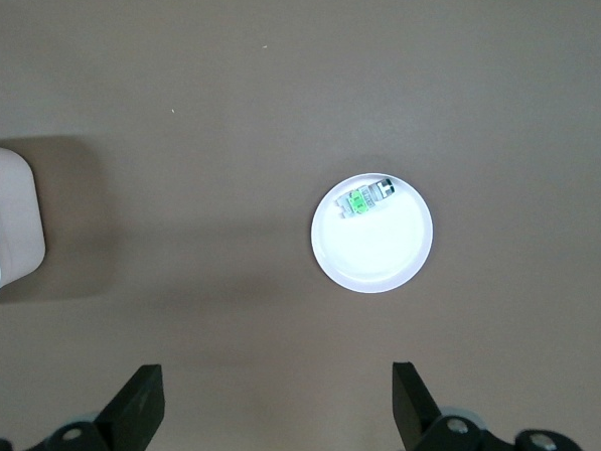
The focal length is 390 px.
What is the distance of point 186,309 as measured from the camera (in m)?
0.63

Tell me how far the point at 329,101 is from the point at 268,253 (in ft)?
0.82

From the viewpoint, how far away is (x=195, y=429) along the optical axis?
66.4 cm

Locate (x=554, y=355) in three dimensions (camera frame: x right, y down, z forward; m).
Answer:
(0.416, 0.214, 0.628)

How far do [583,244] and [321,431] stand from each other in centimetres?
52.3

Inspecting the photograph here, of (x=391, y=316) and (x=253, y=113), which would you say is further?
(x=391, y=316)

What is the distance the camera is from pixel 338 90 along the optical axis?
0.58m

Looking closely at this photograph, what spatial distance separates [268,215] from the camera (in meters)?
0.61

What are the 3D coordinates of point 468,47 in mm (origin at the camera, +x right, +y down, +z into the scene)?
(245, -260, 565)

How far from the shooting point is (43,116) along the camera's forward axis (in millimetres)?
595

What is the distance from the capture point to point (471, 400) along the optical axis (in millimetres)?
643

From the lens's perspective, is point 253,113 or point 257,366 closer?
point 253,113

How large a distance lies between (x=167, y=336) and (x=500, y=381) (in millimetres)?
557

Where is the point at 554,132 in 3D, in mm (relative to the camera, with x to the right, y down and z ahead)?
(381, -140, 579)

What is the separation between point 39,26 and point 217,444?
72.2 cm

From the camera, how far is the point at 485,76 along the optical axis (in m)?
0.57

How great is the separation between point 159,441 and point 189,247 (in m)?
0.35

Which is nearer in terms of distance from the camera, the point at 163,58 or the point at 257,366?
the point at 163,58

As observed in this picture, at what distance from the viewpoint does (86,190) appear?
610 mm

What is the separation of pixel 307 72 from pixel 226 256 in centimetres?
30.6

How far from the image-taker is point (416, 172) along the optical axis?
1.944ft
